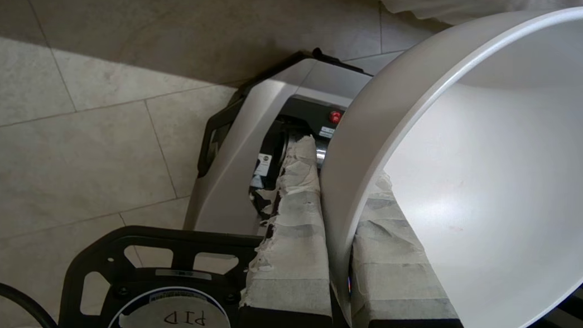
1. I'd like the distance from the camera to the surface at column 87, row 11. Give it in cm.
91.3cm
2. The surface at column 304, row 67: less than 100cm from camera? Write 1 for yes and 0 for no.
1
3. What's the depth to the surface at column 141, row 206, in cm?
114.7cm
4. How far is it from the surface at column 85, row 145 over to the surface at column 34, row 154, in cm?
13.3cm
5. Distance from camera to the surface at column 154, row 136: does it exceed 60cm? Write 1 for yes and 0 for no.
1
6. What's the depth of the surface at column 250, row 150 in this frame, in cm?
90.1cm
